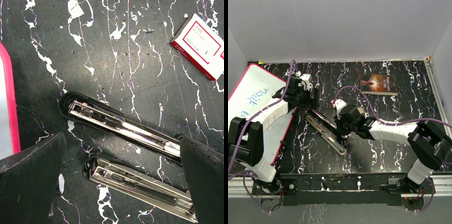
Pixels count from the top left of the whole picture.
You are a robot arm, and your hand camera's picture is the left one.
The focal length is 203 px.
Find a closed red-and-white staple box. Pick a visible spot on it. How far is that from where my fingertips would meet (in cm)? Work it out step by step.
Where the fingertips would meet: at (120, 137), depth ≈ 14.9 cm
Closed red-and-white staple box: at (203, 45), depth ≈ 22.3 cm
Forward = object depth - fingertip depth = 22.3 - 14.9 = 7.4 cm
Right of the fingertips ≈ 9.0 cm
Down from the fingertips ≈ -9.4 cm
Distance = sqrt(forward^2 + right^2 + down^2) = sqrt(7.4^2 + 9.0^2 + (-9.4)^2) = 15.0 cm
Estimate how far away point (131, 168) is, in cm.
22.1
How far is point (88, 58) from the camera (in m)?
0.211
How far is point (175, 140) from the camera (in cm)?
22.0
